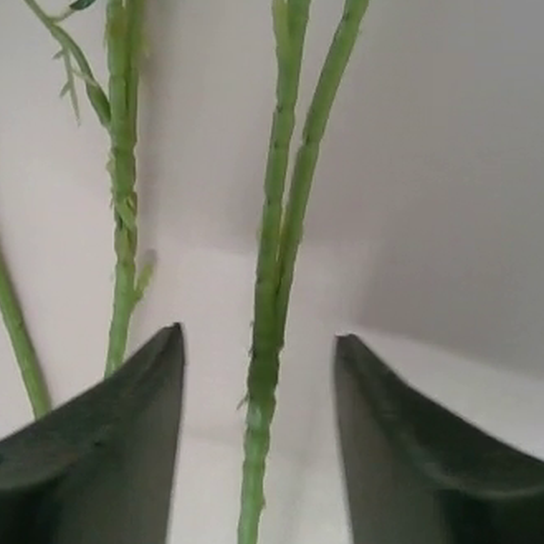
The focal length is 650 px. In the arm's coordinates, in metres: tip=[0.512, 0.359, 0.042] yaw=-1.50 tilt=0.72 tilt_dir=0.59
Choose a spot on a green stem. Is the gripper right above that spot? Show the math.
Green stem: at (290, 12)
Spot straight below the gripper: (282, 325)
Error right in the picture ≈ 0.001 m
Error up in the picture ≈ 0.073 m
Picture right, in the arm's axes = (cos(yaw), sin(yaw)) = (cos(-1.50), sin(-1.50)) = (0.071, -0.997)
Picture up, in the arm's axes = (-sin(yaw), cos(yaw)) = (0.997, 0.071)
Move = error right * picture right + error up * picture up = 0.001 * (0.071, -0.997) + 0.073 * (0.997, 0.071) = (0.073, 0.004) m
Goal = tip + move = (0.512, 0.359) + (0.073, 0.004) = (0.585, 0.363) m
Distance to move = sqrt(0.073^2 + 0.004^2) = 0.073 m
Lined up (within 0.02 m)? 0.073 >= 0.02, so no
